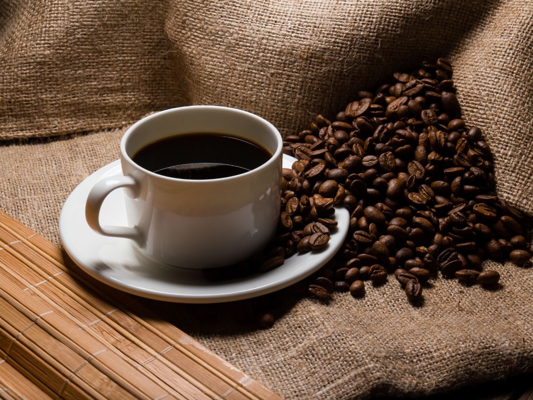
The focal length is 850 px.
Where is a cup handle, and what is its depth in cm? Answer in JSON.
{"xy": [99, 200], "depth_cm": 40.0}
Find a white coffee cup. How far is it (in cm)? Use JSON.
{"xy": [192, 202], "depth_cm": 40.0}
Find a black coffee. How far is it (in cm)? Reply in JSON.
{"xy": [201, 155], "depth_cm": 44.5}
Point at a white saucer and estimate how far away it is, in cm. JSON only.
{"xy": [165, 277], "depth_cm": 41.9}
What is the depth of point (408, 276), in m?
0.452
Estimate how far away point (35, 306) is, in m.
0.416
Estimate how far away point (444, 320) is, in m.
0.431
